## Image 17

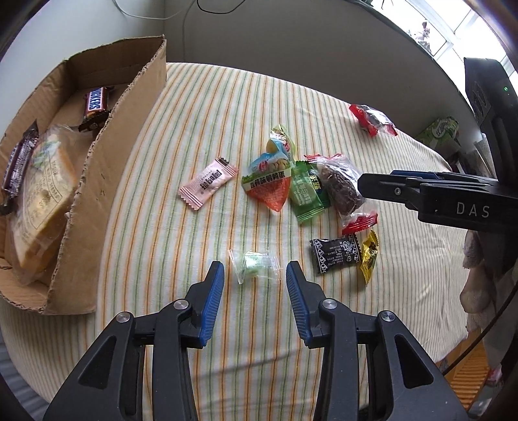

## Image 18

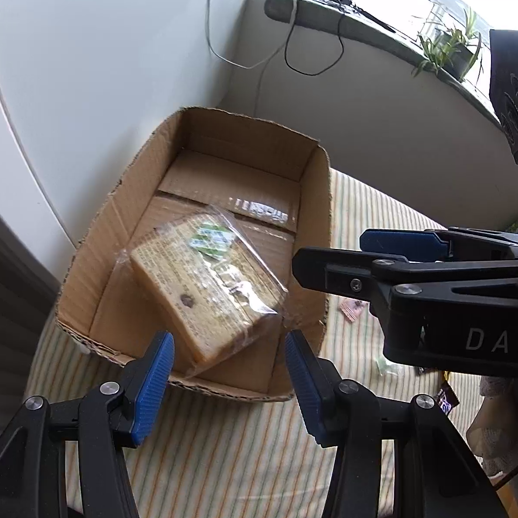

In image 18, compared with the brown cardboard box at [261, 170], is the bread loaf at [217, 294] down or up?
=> Down.
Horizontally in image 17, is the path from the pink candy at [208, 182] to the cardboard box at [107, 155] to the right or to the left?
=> Left.
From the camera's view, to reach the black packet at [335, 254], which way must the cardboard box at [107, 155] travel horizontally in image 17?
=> Right.
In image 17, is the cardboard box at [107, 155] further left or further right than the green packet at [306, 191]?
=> Left.
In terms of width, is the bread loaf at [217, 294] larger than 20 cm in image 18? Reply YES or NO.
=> NO.
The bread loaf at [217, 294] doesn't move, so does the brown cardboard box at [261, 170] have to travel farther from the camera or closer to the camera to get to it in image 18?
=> Closer.
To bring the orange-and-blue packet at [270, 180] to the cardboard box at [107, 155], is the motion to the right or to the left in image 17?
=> Left.
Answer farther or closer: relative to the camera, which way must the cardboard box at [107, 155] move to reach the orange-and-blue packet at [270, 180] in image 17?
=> Farther.
